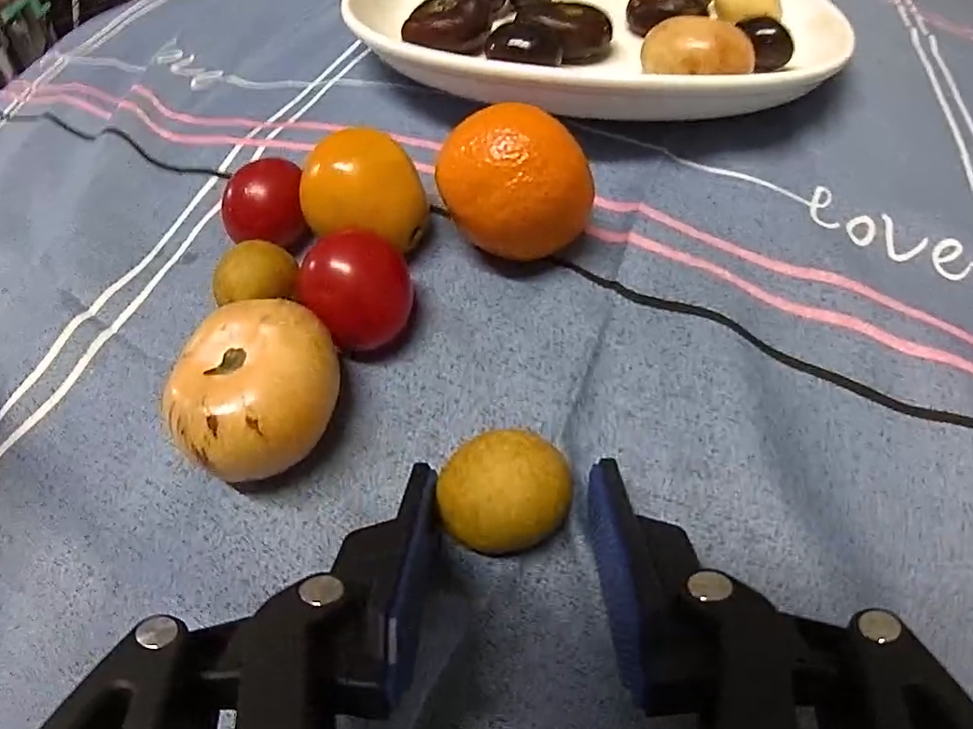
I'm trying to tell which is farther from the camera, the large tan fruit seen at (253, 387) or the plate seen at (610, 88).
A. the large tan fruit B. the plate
B
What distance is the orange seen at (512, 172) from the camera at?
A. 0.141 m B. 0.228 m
A
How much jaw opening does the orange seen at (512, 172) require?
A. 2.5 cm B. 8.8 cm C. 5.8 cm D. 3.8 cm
D
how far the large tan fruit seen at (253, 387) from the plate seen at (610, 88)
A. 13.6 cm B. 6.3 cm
A
